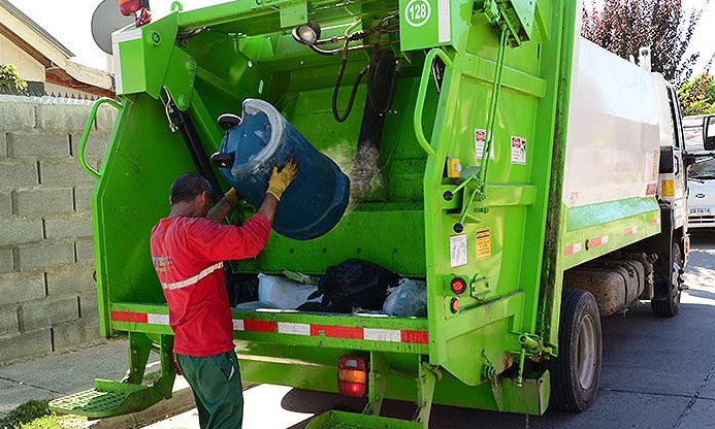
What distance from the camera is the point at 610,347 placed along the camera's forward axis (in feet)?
22.0

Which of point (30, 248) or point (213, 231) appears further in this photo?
point (30, 248)

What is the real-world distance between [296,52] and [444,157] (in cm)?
196

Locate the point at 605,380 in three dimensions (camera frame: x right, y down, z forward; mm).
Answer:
(1832, 1225, 5662)

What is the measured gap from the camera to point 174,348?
3.72 metres

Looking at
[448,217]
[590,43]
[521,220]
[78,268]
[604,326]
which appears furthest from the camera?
[604,326]

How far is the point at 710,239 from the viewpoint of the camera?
16790mm

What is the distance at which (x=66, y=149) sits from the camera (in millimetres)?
6151

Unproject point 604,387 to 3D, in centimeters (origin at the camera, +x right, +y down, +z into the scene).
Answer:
(177, 124, 548)

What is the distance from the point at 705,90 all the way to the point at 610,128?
857 inches

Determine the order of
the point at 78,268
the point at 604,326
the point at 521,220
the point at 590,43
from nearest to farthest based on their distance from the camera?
the point at 521,220 < the point at 590,43 < the point at 78,268 < the point at 604,326

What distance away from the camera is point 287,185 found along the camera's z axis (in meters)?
3.77

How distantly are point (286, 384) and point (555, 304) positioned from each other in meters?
1.54

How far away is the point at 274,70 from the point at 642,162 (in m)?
3.30

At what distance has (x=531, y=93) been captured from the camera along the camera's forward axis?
4.12 m

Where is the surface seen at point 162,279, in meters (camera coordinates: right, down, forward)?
(-0.94, 0.32, 3.73)

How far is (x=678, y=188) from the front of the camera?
298 inches

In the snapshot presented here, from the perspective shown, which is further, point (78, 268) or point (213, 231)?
point (78, 268)

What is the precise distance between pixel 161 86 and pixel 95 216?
814mm

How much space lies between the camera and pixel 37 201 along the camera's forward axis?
5947mm

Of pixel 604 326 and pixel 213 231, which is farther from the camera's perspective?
pixel 604 326

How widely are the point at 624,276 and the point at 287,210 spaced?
3.16 meters

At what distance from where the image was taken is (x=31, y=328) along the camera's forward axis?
19.5ft
